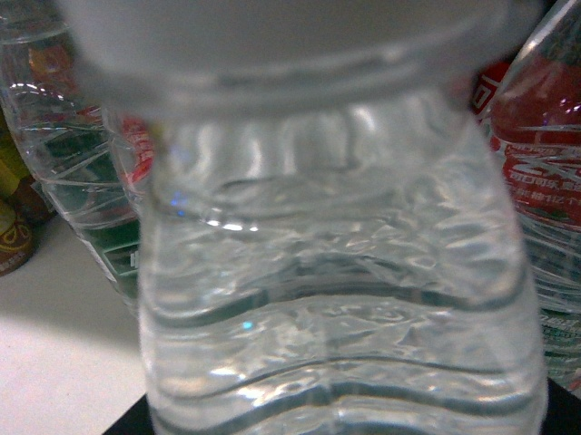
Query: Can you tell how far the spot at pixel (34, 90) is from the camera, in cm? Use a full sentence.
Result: The distance between the lens and the spot at pixel (34, 90) is 14.2 cm.
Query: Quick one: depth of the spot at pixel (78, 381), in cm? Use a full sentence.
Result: In this image, the depth of the spot at pixel (78, 381) is roughly 23.7 cm.
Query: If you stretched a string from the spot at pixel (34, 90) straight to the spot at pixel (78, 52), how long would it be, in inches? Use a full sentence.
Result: A string stretched from the spot at pixel (34, 90) to the spot at pixel (78, 52) would measure 0.9 in.
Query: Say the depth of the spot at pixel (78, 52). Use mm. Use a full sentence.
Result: Relative to the camera, the spot at pixel (78, 52) sits at a depth of 143 mm.
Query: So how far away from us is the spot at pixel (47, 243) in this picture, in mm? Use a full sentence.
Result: The distance between the lens and the spot at pixel (47, 243) is 345 mm.
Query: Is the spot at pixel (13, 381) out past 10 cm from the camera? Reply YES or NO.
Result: YES
